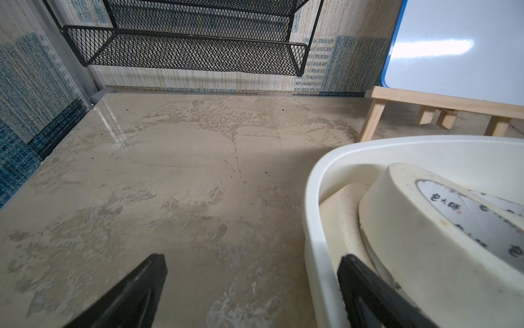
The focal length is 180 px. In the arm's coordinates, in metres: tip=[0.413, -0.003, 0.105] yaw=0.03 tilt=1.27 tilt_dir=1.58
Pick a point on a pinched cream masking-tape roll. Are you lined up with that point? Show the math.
Pinched cream masking-tape roll: pixel (446, 242)
Where the gripper would land if lowered straight down: (249, 301)
Gap right in the image ≈ 0.089 m
Gap up in the image ≈ 0.003 m
Image right, in the arm's axes = (cos(yaw), sin(yaw)) = (cos(0.03), sin(0.03)) = (1.000, 0.030)
Image up, in the arm's axes = (-sin(yaw), cos(yaw)) = (-0.030, 1.000)
Move = gap right × image right + gap up × image up = 0.089 × (1.000, 0.030) + 0.003 × (-0.030, 1.000) = (0.089, 0.006) m
Goal = tip + move = (0.413, -0.003) + (0.089, 0.006) = (0.502, 0.003) m
Distance to move = √(0.089² + 0.006²) = 0.089 m
Lined up (within 0.02 m)? 0.089 ≥ 0.02, so no
